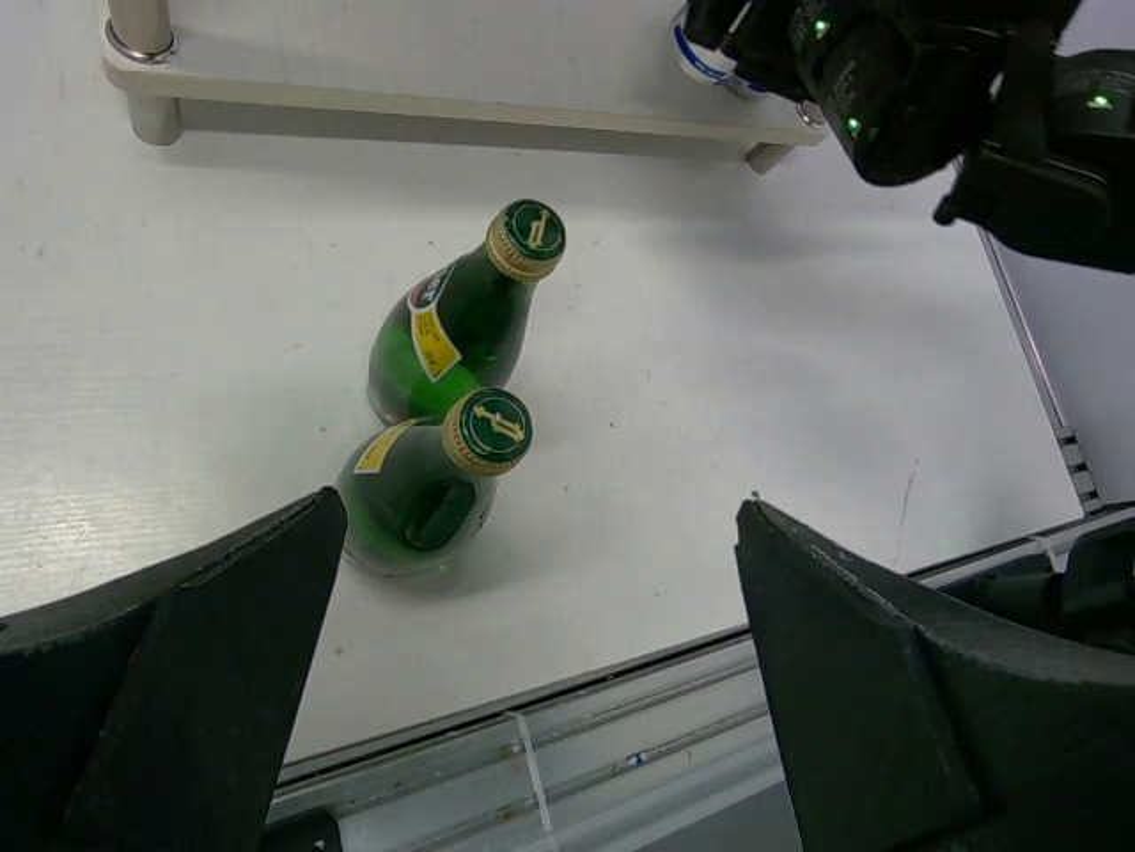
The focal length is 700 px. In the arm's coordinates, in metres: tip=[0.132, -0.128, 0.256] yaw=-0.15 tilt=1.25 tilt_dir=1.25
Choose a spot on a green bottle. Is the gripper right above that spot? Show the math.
Green bottle: pixel (451, 338)
Going straight down, the gripper lands at: (341, 600)
Gap right in the image ≈ 0.015 m
Gap up in the image ≈ 0.102 m
Image right, in the arm's axes = (cos(yaw), sin(yaw)) = (cos(-0.15), sin(-0.15)) = (0.989, -0.149)
Image up, in the arm's axes = (-sin(yaw), cos(yaw)) = (0.149, 0.989)
Move = gap right * image right + gap up * image up = 0.015 * (0.989, -0.149) + 0.102 * (0.149, 0.989) = (0.030, 0.099) m
Target = tip + move = (0.132, -0.128) + (0.030, 0.099) = (0.162, -0.029) m
Distance to move = sqrt(0.030^2 + 0.099^2) = 0.103 m
Lined up (within 0.02 m)? 0.103 >= 0.02, so no
